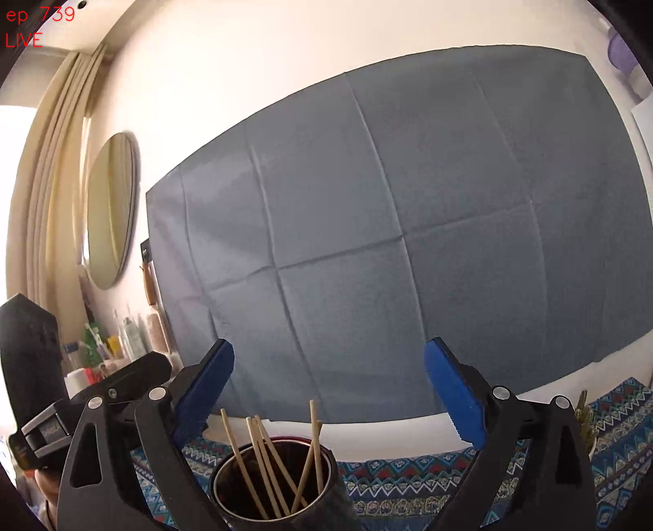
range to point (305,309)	0.400 meters
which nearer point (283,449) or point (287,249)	Point (283,449)
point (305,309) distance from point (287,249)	0.101 meters
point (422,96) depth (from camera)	0.300 meters
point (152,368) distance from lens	0.177 meters
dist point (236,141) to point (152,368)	0.414 meters
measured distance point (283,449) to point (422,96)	0.486 meters
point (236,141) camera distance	0.417 meters
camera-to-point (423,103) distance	0.302 meters
